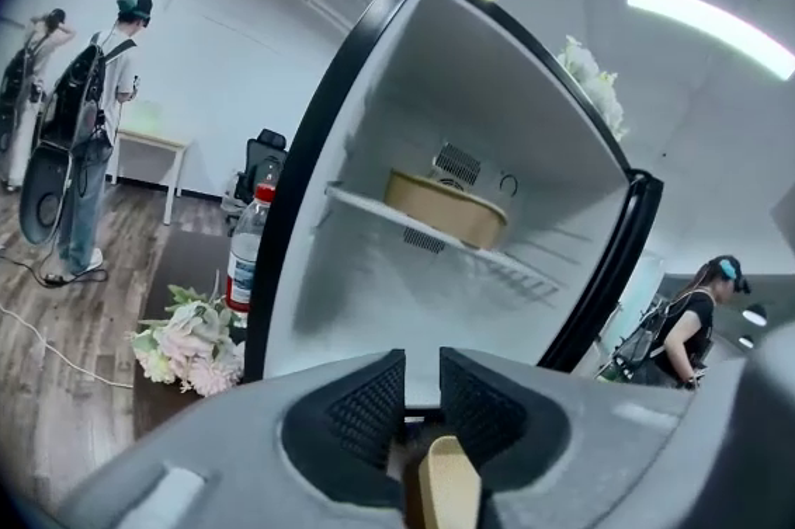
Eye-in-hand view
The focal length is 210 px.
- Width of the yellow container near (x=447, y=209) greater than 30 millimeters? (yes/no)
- yes
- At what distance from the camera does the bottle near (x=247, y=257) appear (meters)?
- ~0.242 meters
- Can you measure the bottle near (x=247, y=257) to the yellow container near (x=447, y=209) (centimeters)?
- ~27.4 centimeters
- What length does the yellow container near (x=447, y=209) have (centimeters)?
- ~15.2 centimeters
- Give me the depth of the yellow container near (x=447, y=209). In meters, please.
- ~0.225 meters
